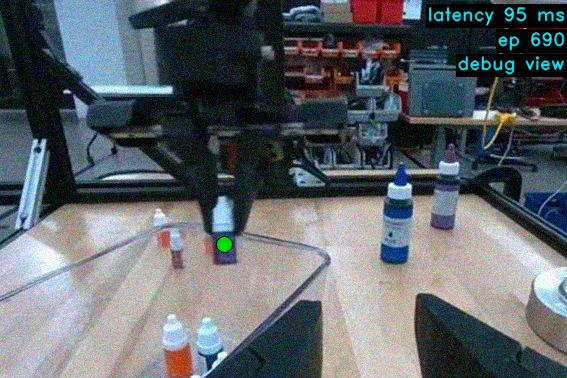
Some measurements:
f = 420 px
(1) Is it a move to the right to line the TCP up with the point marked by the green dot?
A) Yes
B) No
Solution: B) No
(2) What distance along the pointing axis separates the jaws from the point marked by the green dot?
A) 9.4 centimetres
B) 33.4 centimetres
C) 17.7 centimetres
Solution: C) 17.7 centimetres
